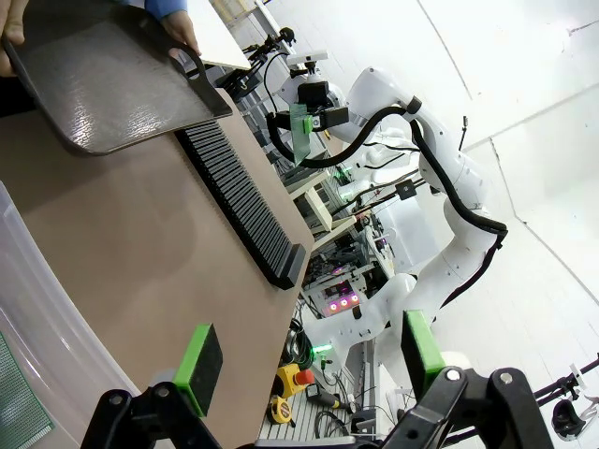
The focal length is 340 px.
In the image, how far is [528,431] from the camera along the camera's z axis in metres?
0.069

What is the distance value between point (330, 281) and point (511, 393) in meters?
3.006

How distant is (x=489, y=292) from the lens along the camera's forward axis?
3.485 meters

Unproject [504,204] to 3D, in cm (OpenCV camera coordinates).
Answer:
(297.3, -36.6, 430.4)

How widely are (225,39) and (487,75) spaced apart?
373.9 cm

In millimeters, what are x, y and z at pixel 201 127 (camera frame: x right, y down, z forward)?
(-221, -232, 728)

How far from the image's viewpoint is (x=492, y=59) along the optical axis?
135.50 inches

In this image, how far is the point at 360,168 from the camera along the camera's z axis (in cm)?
299.9

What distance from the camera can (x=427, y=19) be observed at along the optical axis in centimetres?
337.2

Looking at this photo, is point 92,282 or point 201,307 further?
point 201,307

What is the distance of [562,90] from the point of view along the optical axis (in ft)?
11.099

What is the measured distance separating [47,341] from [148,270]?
20.2 cm

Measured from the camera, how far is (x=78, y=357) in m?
0.241

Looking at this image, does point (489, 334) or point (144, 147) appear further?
point (489, 334)

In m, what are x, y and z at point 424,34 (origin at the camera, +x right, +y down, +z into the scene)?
(1.530, -2.387, 3.472)

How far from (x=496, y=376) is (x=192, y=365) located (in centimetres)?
11.0

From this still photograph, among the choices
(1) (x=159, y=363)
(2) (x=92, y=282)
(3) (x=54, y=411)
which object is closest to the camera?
(3) (x=54, y=411)

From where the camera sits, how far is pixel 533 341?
8.340 feet

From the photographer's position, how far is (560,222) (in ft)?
11.651

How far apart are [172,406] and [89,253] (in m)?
0.346

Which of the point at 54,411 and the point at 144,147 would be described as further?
the point at 144,147

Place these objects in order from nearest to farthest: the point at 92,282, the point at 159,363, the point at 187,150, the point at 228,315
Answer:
the point at 92,282, the point at 159,363, the point at 228,315, the point at 187,150

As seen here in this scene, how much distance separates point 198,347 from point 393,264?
285.0 cm
